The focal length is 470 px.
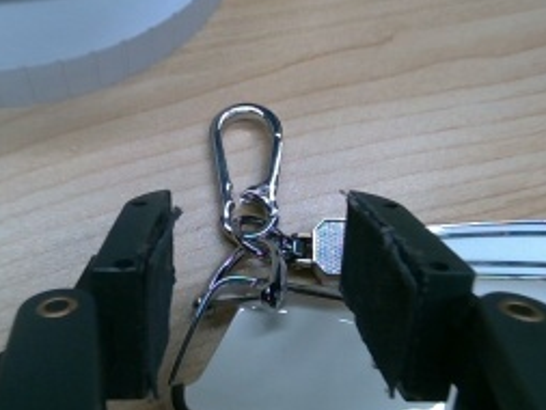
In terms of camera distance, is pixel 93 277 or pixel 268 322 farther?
pixel 268 322

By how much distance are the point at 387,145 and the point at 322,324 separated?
70 millimetres

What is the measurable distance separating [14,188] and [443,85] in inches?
5.74

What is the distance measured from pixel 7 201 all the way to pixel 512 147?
15.9 centimetres

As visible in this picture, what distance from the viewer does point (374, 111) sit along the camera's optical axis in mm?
161

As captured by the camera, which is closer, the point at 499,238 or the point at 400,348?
the point at 400,348

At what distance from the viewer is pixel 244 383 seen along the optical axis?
3.91 inches

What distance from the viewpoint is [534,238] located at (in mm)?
124

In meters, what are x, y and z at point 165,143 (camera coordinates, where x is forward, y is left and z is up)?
(0.138, 0.033, 0.019)

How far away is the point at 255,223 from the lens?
0.129 metres

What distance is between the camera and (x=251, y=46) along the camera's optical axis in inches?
6.43

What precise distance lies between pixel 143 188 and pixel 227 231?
0.027 m

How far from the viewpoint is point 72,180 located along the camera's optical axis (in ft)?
0.412

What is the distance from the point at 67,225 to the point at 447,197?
11.2 cm

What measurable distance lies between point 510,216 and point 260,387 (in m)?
0.097

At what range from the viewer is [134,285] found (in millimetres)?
69

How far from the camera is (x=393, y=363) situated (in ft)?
0.255

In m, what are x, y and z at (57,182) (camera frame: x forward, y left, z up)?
(0.124, 0.060, 0.006)

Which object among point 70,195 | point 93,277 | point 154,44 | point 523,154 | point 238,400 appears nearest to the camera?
point 93,277

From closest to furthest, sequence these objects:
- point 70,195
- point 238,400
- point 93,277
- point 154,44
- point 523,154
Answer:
point 93,277, point 238,400, point 70,195, point 154,44, point 523,154

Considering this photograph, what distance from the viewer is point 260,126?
0.148 meters

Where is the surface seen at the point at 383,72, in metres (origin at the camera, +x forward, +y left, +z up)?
(0.170, -0.038, 0.047)

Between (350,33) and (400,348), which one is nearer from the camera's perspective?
(400,348)
